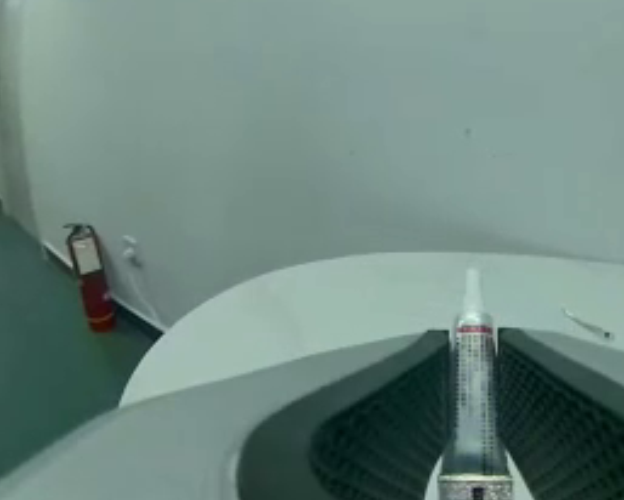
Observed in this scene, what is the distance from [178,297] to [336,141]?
925mm

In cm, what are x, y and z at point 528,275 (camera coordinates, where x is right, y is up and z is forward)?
(34.6, -5.8, 54.6)

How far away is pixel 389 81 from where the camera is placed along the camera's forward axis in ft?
2.13

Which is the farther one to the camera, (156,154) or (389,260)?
(156,154)

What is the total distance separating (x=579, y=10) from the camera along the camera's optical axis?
39.0 centimetres

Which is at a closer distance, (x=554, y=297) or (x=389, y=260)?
(x=554, y=297)

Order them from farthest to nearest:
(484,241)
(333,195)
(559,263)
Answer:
(333,195), (484,241), (559,263)

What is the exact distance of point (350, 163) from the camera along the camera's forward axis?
2.538ft

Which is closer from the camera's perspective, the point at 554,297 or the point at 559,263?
the point at 554,297

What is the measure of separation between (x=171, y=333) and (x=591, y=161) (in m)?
0.69

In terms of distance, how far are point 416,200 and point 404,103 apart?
0.20 meters

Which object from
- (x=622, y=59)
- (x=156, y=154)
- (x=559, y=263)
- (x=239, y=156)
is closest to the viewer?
(x=622, y=59)

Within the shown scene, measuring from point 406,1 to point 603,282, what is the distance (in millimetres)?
628

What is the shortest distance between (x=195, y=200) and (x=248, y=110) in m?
0.36

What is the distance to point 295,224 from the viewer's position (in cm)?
93.6

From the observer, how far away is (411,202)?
2.370 ft

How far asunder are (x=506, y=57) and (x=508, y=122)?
0.390 ft

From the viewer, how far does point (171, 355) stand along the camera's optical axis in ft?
1.61

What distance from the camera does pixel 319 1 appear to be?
675 millimetres

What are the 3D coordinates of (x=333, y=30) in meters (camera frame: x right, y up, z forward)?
(0.015, 0.436, 0.680)

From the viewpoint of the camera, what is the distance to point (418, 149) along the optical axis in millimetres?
667

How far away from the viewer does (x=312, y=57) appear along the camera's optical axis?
28.89 inches

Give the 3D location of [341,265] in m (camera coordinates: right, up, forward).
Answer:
(0.048, -0.027, 0.652)
